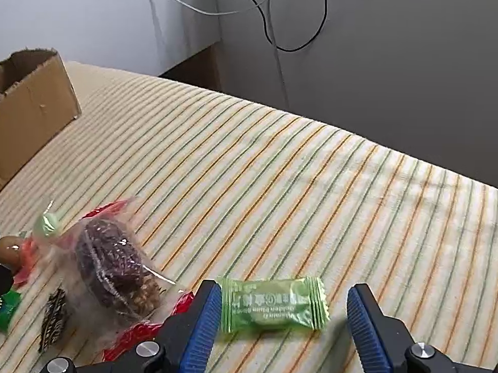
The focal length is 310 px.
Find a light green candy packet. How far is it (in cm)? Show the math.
Pixel: (274, 306)
Edges: (271, 279), (273, 331)
Size in the image = √((273 - 271)² + (331 - 279)²) = 52 px
Real size ≈ 2.3 cm
Depth = focal length · real size / size in the image = 310 · 2.3 / 52 = 13.7 cm
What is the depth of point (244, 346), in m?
0.121
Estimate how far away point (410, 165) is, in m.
0.179
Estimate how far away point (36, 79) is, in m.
0.175
